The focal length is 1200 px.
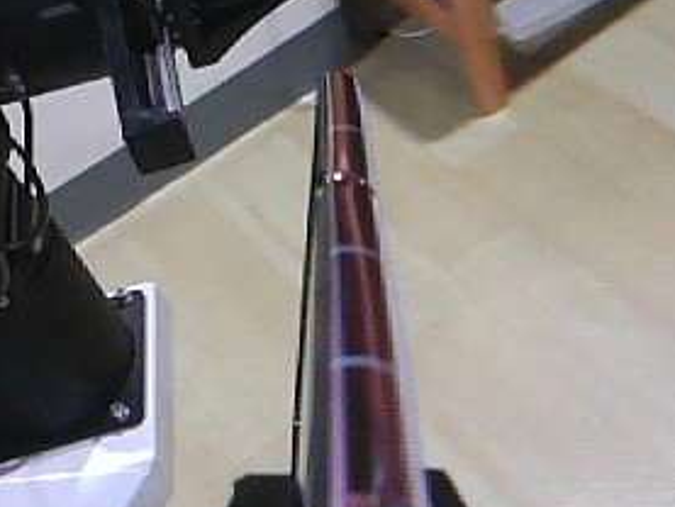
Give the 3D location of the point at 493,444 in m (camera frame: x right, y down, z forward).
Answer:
(0.178, 0.219, 1.371)

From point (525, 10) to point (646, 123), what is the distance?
0.284 metres

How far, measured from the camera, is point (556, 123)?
5.565 feet

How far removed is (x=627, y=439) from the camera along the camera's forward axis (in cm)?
133.0

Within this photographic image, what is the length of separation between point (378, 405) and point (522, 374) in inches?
52.79

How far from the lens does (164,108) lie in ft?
1.274

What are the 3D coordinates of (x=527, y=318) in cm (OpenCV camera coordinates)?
(23.4, 8.0, 148.0)

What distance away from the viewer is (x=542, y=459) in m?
1.343

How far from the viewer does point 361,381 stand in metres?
0.113

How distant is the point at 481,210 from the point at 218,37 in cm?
120.8

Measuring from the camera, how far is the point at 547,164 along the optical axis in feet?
5.403

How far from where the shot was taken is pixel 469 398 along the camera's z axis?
4.671 feet

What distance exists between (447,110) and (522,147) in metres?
0.147

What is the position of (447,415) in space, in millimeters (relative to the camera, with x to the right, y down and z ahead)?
(130, 191, 1416)

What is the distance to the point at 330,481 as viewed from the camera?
0.329ft

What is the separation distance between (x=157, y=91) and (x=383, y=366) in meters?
0.291

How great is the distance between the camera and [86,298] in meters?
0.536
